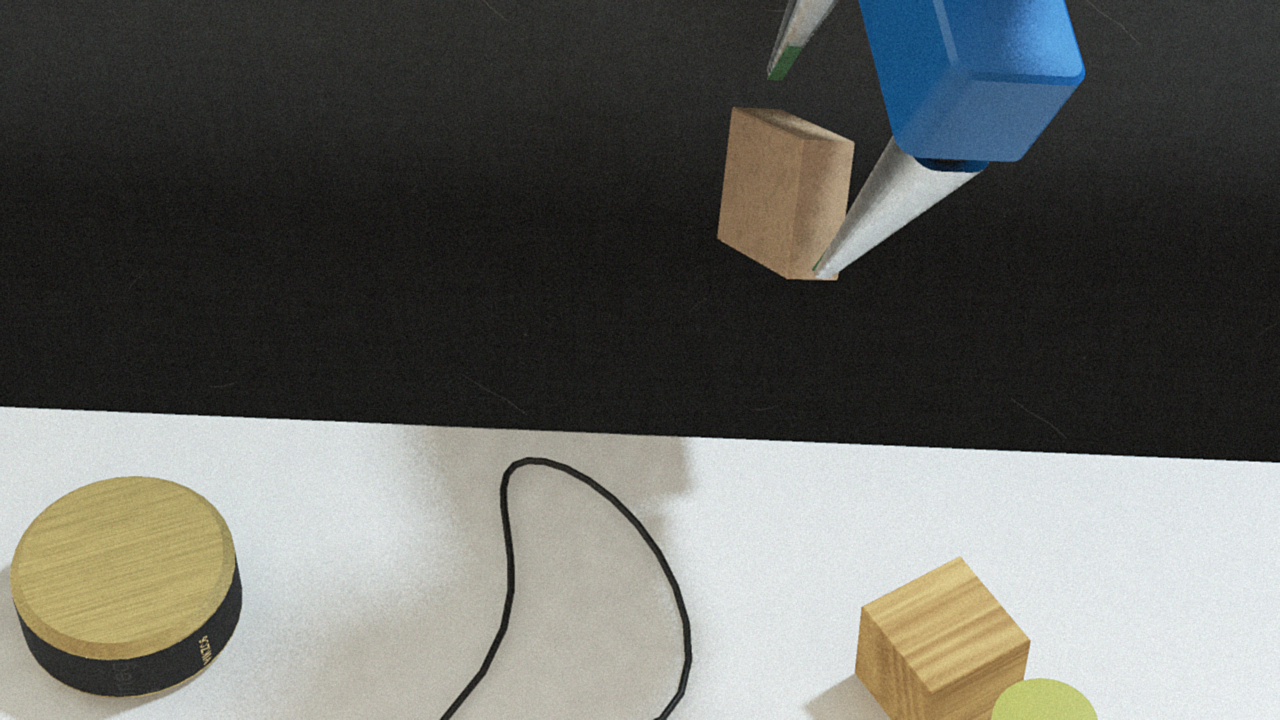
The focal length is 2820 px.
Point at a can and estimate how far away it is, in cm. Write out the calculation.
Position in the image: (127, 586)
Edges: (16, 611), (237, 562)
Span in pixels = √((237 − 16)² + (611 − 562)²) = 226 px
Physical span ≈ 8.4 cm
Distance from the camera = focal length × physical span / span in pixels = 2820 × 8.4 / 226 = 104.8 cm
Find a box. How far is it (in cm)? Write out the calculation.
Position in the image: (783, 190)
Edges: (776, 272), (794, 116)
Span in pixels = √((794 − 776)² + (272 − 116)²) = 157 px
Physical span ≈ 6.3 cm
Distance from the camera = focal length × physical span / span in pixels = 2820 × 6.3 / 157 = 113.2 cm
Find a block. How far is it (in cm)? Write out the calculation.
Position in the image: (939, 647)
Edges: (877, 701), (1000, 604)
Span in pixels = √((1000 − 877)² + (701 − 604)²) = 157 px
Physical span ≈ 6.1 cm
Distance from the camera = focal length × physical span / span in pixels = 2820 × 6.1 / 157 = 109.6 cm
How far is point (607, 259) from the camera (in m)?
1.241
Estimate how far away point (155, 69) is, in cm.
116.6
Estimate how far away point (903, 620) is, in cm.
103.8
